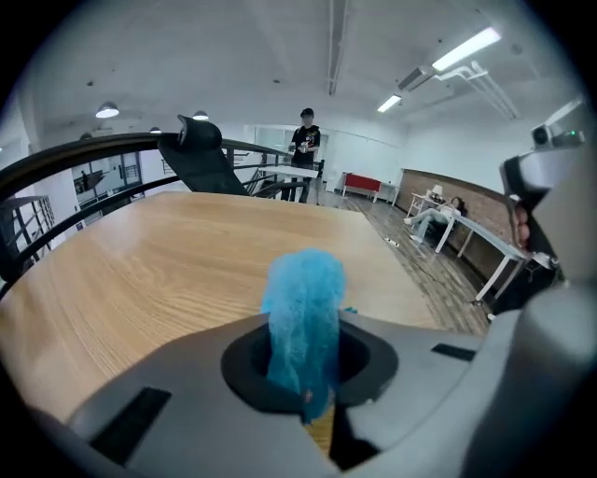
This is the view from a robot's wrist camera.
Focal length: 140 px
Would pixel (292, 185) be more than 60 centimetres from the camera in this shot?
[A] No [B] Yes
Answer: B
